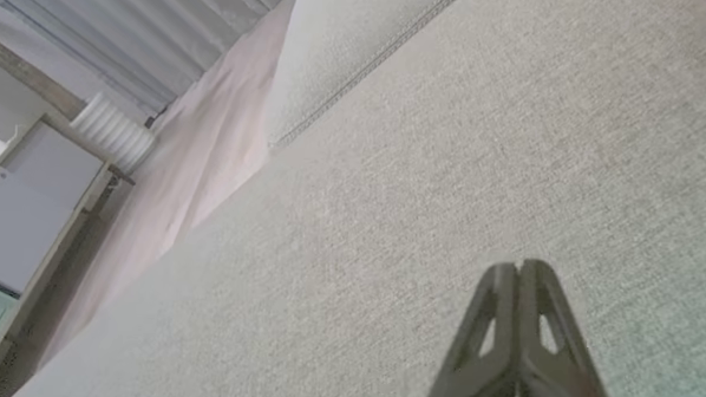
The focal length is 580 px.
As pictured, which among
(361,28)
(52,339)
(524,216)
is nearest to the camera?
(524,216)

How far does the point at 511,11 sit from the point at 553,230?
0.157 meters

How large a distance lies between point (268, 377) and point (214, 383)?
1.53 inches

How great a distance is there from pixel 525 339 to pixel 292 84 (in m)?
0.599

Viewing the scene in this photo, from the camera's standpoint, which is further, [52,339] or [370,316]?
[52,339]

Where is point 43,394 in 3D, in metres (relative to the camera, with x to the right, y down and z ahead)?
(-0.213, 0.139, 0.468)

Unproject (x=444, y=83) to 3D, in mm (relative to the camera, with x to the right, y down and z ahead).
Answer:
(43, -55, 281)

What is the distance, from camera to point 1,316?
7.768 feet

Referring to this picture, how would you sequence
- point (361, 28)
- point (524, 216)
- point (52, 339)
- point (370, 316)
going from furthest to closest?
point (52, 339)
point (361, 28)
point (370, 316)
point (524, 216)

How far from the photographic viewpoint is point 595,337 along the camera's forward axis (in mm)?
132

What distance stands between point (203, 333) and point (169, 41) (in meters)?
3.884

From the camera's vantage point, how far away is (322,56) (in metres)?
0.631

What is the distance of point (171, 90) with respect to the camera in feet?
13.374

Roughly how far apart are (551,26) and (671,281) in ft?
0.483

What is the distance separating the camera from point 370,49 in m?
0.583

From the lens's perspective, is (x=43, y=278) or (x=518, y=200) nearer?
(x=518, y=200)

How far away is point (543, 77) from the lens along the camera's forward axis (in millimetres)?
216

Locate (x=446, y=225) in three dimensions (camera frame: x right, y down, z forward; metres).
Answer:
(0.032, 0.009, 0.203)

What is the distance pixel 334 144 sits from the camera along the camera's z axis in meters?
0.337

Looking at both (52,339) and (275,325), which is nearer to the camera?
(275,325)

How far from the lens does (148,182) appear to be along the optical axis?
305.6 centimetres

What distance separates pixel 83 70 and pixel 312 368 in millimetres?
4113

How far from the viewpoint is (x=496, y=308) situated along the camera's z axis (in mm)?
88
